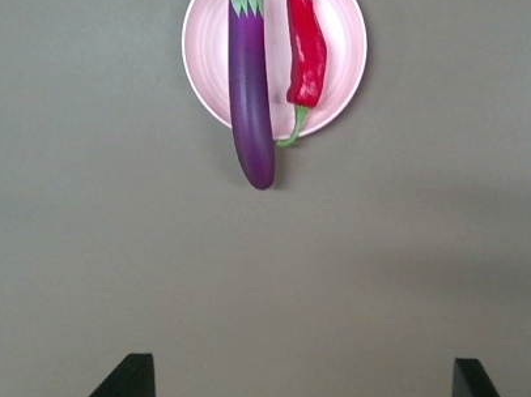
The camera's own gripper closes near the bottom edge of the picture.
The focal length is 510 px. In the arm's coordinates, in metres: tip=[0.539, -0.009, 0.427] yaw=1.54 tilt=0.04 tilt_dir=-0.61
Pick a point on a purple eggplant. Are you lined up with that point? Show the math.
Purple eggplant: at (246, 26)
Where the gripper would land: (335, 205)
Offset right in the image ≈ -0.085 m
Offset up in the image ≈ 0.190 m
Image right, in the arm's axes = (cos(yaw), sin(yaw)) = (cos(1.54), sin(1.54)) = (0.031, 1.000)
Image up, in the arm's axes = (-sin(yaw), cos(yaw)) = (-1.000, 0.031)
Move = offset right × image right + offset up × image up = -0.085 × (0.031, 1.000) + 0.190 × (-1.000, 0.031) = (-0.193, -0.079) m
Goal = tip + move = (0.539, -0.009) + (-0.193, -0.079) = (0.346, -0.088) m
Distance to move = √((-0.193)² + (-0.079)²) = 0.209 m
Lined up (within 0.02 m)? 0.209 ≥ 0.02, so no
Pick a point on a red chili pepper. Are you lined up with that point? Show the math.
Red chili pepper: at (304, 28)
Where the gripper would land: (335, 205)
Offset right in the image ≈ -0.029 m
Offset up in the image ≈ 0.193 m
Image right, in the arm's axes = (cos(yaw), sin(yaw)) = (cos(1.54), sin(1.54)) = (0.031, 1.000)
Image up, in the arm's axes = (-sin(yaw), cos(yaw)) = (-1.000, 0.031)
Move = offset right × image right + offset up × image up = -0.029 × (0.031, 1.000) + 0.193 × (-1.000, 0.031) = (-0.194, -0.023) m
Goal = tip + move = (0.539, -0.009) + (-0.194, -0.023) = (0.345, -0.032) m
Distance to move = √((-0.194)² + (-0.023)²) = 0.195 m
Lined up (within 0.02 m)? 0.195 ≥ 0.02, so no
